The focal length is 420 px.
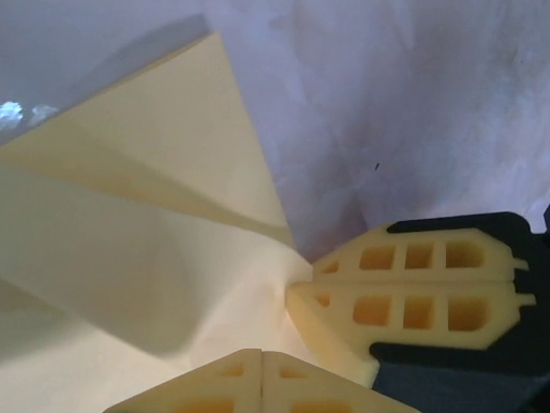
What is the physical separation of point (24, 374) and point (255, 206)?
0.068 m

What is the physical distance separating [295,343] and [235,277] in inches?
1.69

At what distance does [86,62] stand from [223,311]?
0.070 meters

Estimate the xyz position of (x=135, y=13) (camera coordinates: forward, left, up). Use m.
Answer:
(0.084, 0.028, 0.038)

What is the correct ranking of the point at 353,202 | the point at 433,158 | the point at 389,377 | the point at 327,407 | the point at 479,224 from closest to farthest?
the point at 327,407 → the point at 389,377 → the point at 479,224 → the point at 353,202 → the point at 433,158

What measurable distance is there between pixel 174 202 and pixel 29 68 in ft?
0.133

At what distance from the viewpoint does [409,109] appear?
0.509ft

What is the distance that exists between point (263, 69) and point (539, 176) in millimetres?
228

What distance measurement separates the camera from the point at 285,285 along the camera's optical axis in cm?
12.8

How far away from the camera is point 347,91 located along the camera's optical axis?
13.1 centimetres

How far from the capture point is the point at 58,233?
0.267 ft

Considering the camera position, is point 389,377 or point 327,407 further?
point 389,377

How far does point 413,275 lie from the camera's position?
118mm

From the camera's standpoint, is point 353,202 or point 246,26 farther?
point 353,202

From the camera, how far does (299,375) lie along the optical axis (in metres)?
0.079

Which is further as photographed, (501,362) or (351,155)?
(351,155)

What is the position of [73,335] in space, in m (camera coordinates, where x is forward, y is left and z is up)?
(0.092, 0.045, -0.029)

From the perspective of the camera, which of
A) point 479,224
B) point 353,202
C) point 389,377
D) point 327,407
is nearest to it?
point 327,407

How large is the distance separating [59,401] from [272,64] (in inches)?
3.80

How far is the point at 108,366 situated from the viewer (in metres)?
0.100

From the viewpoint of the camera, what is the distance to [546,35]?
0.706 feet

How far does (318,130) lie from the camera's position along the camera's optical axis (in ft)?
0.417

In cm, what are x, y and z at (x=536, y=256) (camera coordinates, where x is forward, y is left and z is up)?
(11.3, -6.9, -1.3)
